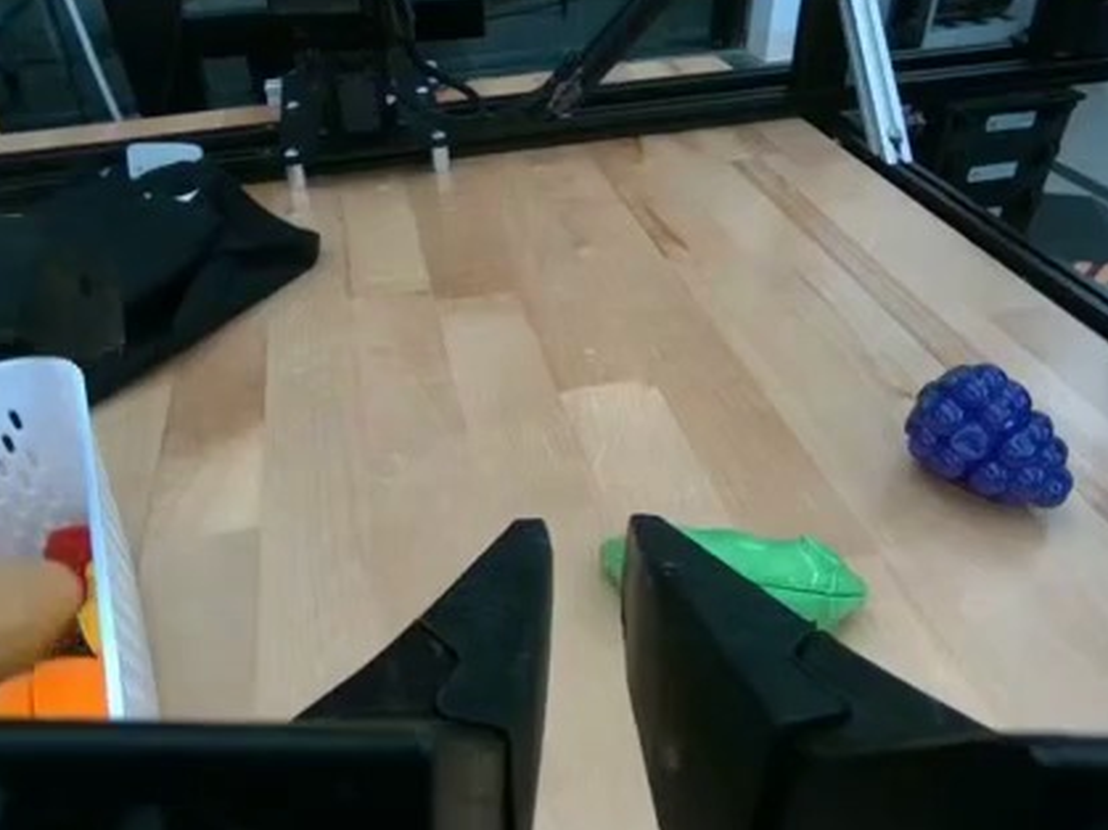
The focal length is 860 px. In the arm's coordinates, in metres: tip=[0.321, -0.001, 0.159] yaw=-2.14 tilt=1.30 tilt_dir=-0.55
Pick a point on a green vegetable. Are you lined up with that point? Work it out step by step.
Green vegetable: pixel (791, 566)
Spot straight below the gripper: below the image
Gap right in the image ~ 0.078 m
Gap up in the image ~ 0.127 m
Image right, in the arm's axes = (cos(yaw), sin(yaw)) = (cos(-2.14), sin(-2.14)) = (-0.539, -0.842)
Image up, in the arm's axes = (-sin(yaw), cos(yaw)) = (0.842, -0.539)
Move = gap right * image right + gap up * image up = 0.078 * (-0.539, -0.842) + 0.127 * (0.842, -0.539) = (0.065, -0.134) m
Target = tip + move = (0.321, -0.001) + (0.065, -0.134) = (0.386, -0.135) m
Distance to move = sqrt(0.065**2 + (-0.134)**2) = 0.149 m
Lined up (within 0.02 m)? 0.149 >= 0.02, so no
